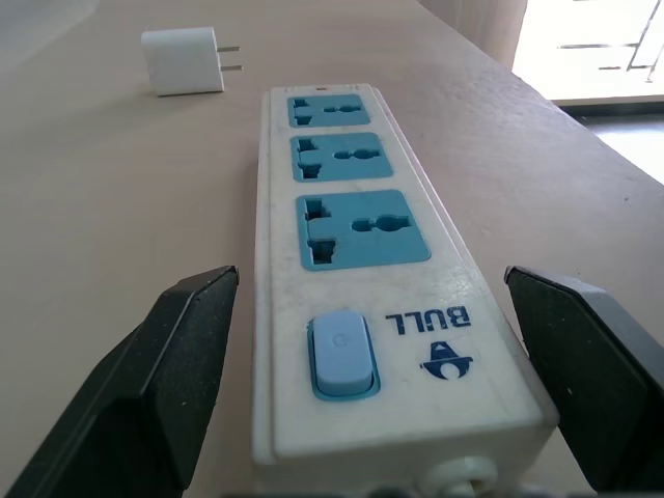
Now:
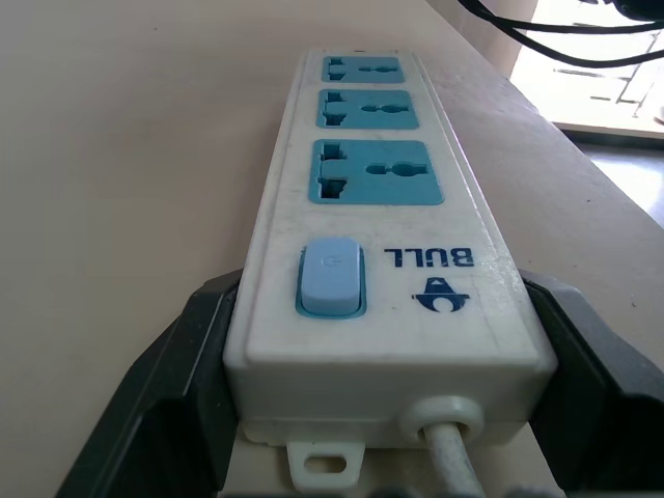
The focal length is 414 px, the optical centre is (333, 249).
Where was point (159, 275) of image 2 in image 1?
hidden
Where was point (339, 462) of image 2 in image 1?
out of view
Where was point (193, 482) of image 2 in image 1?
on the gripper
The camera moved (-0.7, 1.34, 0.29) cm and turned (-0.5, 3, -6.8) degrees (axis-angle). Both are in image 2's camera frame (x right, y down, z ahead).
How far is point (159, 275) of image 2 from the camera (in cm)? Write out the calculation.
Same point in image 1: hidden, so can't triangulate
Depth ≈ 12.1 cm
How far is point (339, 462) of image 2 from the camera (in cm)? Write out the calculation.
Same point in image 1: out of view, so can't triangulate
Depth ≈ 8.6 cm
